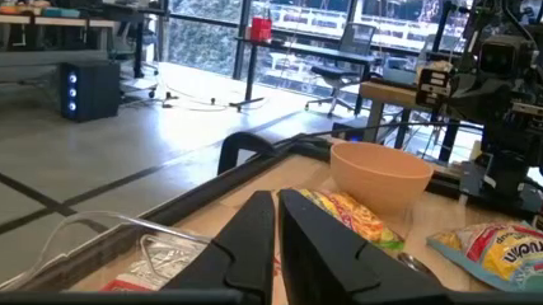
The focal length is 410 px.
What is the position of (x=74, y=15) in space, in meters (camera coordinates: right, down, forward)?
(-1.768, -1.227, 3.523)

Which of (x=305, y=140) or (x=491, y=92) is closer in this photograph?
(x=491, y=92)

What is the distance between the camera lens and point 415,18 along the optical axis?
449.1 centimetres

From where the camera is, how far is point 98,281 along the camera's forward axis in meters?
0.370

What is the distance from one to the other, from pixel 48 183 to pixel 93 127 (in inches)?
47.01

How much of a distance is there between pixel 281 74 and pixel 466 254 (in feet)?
15.851

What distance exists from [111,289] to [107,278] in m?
0.037

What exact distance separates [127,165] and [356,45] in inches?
119.72

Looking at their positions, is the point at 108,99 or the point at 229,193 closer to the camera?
the point at 229,193

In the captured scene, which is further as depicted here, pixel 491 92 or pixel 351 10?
pixel 351 10

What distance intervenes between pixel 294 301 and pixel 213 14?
18.490 feet

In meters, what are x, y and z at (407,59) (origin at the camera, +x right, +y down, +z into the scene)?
(1.486, -1.032, 4.598)

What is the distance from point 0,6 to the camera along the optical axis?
3104 mm

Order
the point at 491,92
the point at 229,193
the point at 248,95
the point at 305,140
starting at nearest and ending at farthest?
the point at 491,92 → the point at 229,193 → the point at 305,140 → the point at 248,95

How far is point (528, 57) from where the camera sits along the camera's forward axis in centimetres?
55.3

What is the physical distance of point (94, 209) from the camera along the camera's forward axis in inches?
87.42

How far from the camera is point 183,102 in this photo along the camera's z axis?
4.851m

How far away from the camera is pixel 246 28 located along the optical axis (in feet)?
17.145

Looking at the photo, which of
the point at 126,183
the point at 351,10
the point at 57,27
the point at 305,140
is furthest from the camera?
the point at 351,10

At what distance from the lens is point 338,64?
4888 millimetres

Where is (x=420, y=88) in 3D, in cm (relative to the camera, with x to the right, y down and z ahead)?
(22.2, -9.7, 63.1)

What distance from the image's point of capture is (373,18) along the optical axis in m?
4.649

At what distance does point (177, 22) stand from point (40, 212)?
4069mm
